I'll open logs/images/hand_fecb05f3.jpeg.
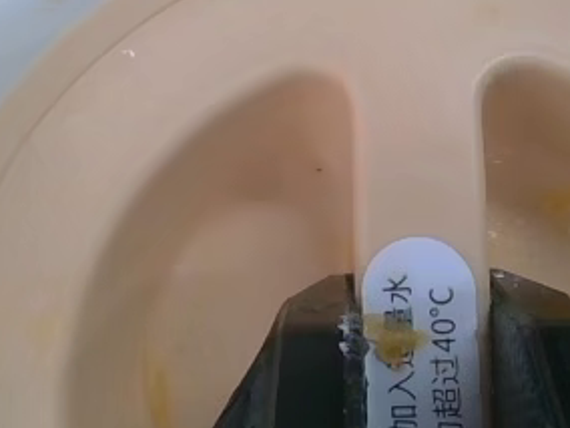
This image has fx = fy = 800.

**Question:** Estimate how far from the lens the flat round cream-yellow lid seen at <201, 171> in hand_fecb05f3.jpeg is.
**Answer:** Approximately 4.4 in

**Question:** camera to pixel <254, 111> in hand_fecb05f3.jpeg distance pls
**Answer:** Approximately 4.4 in

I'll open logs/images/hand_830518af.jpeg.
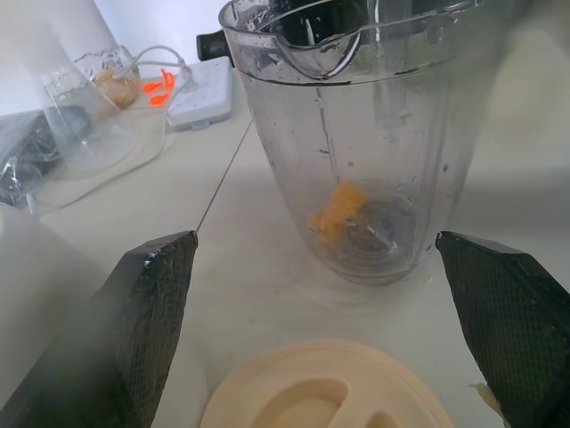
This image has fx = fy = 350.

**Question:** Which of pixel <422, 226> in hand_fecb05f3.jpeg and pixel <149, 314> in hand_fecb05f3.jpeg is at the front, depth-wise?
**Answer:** Pixel <422, 226> in hand_fecb05f3.jpeg

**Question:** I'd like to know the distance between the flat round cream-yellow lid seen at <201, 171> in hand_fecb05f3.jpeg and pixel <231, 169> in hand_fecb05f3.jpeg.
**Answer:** Approximately 0.2 in

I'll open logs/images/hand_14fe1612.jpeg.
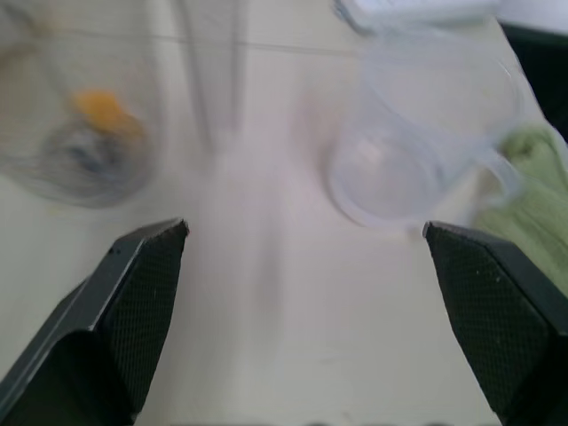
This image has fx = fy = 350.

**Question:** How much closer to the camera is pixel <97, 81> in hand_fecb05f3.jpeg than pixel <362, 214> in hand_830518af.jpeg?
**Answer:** 2.8 in

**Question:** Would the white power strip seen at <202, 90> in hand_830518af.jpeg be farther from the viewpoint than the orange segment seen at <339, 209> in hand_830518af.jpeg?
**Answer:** Yep

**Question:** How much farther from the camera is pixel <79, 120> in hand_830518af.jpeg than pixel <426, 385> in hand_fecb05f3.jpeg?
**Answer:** 13.9 in

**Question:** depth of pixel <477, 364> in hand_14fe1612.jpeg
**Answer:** Approximately 2.9 in

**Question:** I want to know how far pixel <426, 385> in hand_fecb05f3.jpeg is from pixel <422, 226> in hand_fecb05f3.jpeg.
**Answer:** Approximately 0.8 in

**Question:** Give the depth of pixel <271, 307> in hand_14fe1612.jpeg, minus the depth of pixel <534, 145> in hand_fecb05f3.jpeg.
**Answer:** 4.5 in

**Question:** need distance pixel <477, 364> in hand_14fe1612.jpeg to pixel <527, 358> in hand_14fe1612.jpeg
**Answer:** Approximately 0.6 in

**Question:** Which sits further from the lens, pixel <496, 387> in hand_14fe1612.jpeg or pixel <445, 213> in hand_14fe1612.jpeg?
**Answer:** Pixel <445, 213> in hand_14fe1612.jpeg

